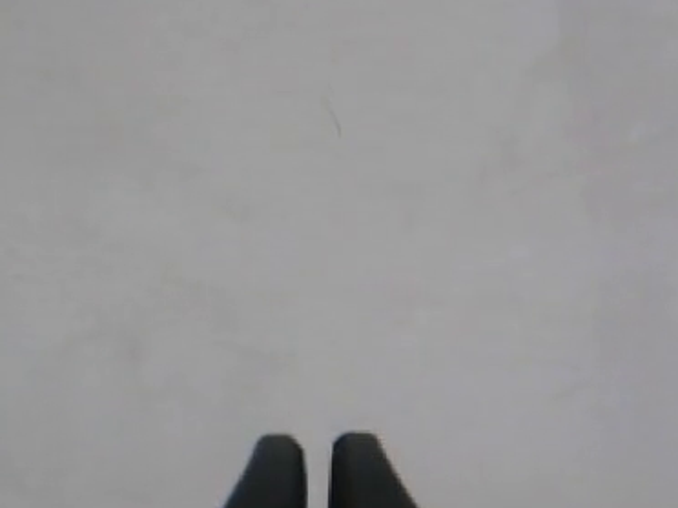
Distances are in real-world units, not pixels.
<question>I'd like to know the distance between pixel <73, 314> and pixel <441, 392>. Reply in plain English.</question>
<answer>It's about 11.3 cm.</answer>
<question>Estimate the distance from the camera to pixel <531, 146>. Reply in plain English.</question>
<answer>Roughly 26.8 cm from the viewpoint.</answer>
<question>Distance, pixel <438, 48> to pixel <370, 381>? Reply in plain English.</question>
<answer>That's roughly 10.1 cm.</answer>
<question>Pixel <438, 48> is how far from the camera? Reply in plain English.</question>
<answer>Estimated at 26.4 cm.</answer>
